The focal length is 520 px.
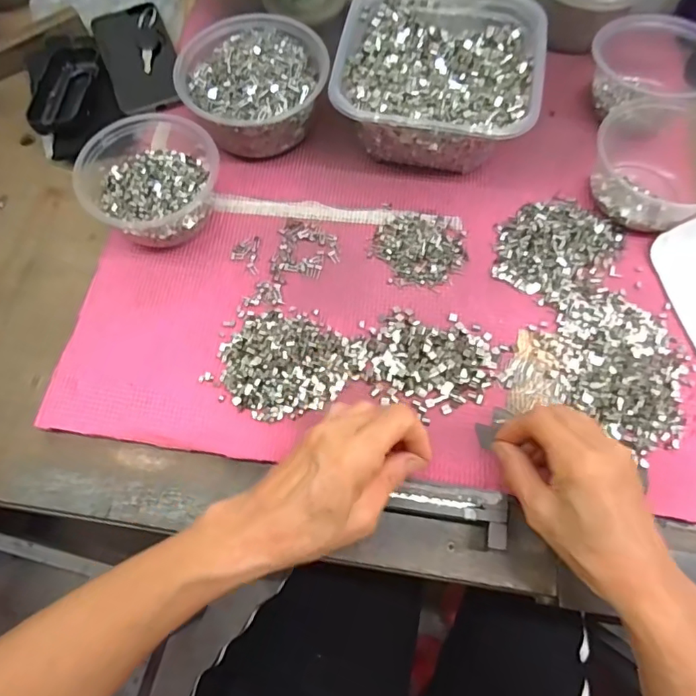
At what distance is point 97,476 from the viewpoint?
0.389 metres

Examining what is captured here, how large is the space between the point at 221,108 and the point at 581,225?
0.325 m

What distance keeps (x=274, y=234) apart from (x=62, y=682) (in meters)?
0.352

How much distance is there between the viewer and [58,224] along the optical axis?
1.576 ft

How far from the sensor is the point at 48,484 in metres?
0.388

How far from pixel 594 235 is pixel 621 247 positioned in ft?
0.092

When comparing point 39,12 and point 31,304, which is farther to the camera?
point 39,12

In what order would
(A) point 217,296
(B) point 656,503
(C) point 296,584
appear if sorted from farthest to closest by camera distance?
(C) point 296,584, (A) point 217,296, (B) point 656,503

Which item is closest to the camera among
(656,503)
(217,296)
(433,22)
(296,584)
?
(656,503)

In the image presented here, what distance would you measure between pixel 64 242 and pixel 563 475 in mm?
456

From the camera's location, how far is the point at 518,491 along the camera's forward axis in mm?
337

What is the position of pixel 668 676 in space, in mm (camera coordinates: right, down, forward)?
(169, 173, 274)

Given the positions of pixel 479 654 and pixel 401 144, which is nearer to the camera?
pixel 401 144

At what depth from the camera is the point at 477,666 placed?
52.1 cm

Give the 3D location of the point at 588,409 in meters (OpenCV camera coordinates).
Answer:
(0.182, 0.046, 0.396)

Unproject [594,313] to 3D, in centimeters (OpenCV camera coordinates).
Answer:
(20.1, -2.8, 42.9)

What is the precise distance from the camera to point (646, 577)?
28.5cm

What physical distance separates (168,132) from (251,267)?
18.1 cm

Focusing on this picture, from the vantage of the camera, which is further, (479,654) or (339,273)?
(479,654)

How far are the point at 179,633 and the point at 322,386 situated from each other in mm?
796

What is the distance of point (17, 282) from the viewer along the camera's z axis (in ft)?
1.496

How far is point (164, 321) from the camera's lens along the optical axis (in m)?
0.432

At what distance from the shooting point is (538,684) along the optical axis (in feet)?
1.667
